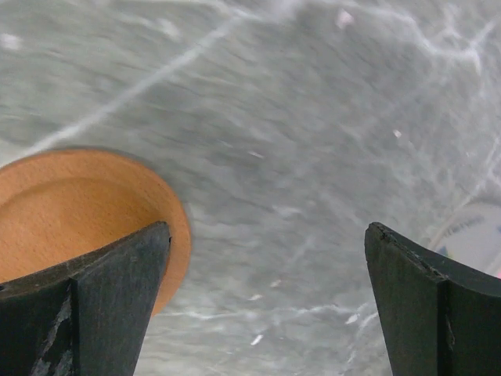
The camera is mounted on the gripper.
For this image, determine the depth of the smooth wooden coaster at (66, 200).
The distance between the lens and the smooth wooden coaster at (66, 200) is 134 millimeters.
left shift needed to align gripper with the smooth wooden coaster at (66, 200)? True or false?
true
